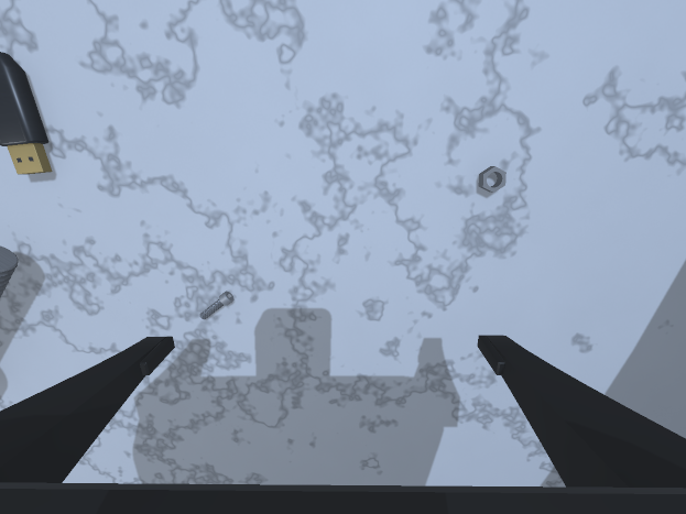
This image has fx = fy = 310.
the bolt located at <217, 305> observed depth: 15.2 centimeters.
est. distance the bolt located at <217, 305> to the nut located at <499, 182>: 14.3 centimeters.
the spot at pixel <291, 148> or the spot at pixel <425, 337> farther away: The spot at pixel <425, 337>.
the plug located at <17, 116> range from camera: 12.5 centimeters.
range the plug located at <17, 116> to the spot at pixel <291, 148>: 11.1 centimeters.
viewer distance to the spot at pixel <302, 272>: 15.2 centimeters.
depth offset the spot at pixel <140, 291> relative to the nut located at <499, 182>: 2.1 centimeters.
